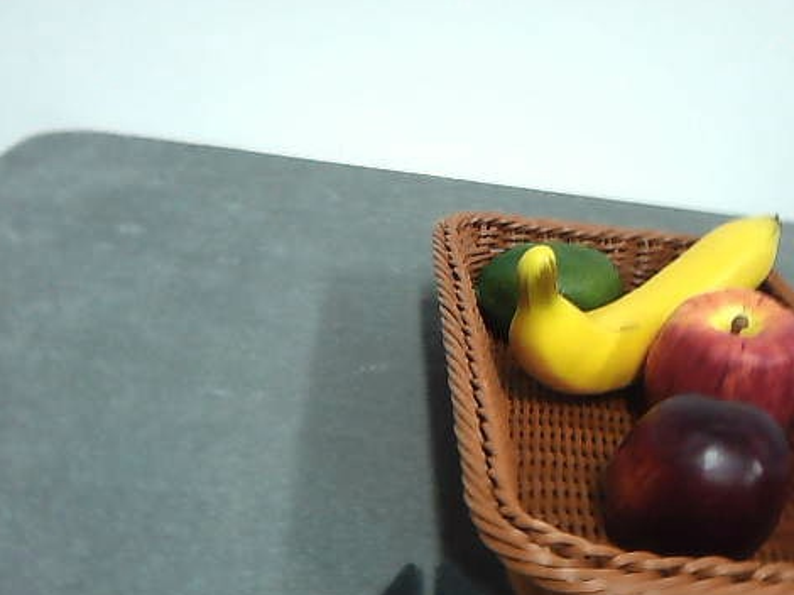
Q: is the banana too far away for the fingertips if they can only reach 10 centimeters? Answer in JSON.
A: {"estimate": true}
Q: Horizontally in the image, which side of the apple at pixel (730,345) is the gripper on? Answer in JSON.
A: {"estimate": "left"}
